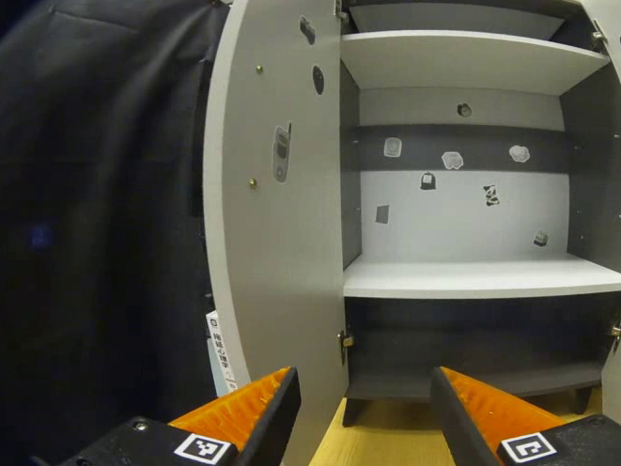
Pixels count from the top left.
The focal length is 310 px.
Of the surface at x=127, y=255 and the surface at x=318, y=265, the one with the larger depth is the surface at x=127, y=255.
Of the surface at x=242, y=209 and the surface at x=458, y=371, the one with the larger depth is the surface at x=458, y=371.
Of the surface at x=294, y=204 and the surface at x=189, y=372, the one with the larger depth is the surface at x=189, y=372.
Looking through the camera, the surface at x=239, y=99 is about seventeen centimetres away.
The surface at x=239, y=99 lies at a distance from the surface at x=127, y=255 of about sixty centimetres.
